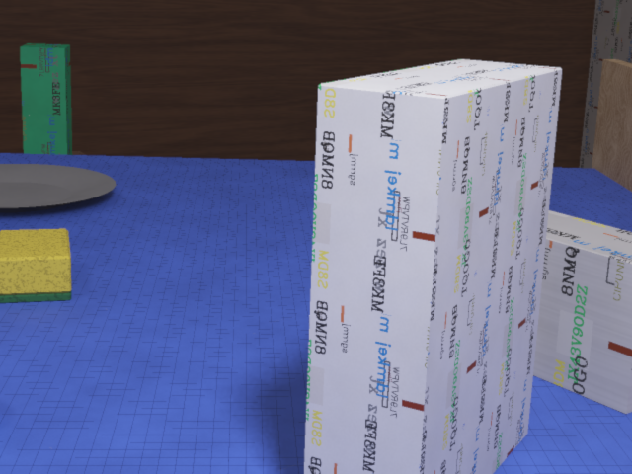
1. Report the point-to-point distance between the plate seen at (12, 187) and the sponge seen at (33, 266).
approx. 15.6 inches
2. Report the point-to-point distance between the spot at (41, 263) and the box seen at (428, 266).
approx. 17.6 inches
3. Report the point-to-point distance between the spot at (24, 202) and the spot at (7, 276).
approx. 12.5 inches
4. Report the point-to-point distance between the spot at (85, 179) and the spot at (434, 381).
approx. 31.7 inches
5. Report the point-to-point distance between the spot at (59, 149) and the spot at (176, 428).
approx. 52.5 inches
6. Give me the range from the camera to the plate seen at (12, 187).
approx. 46.6 inches
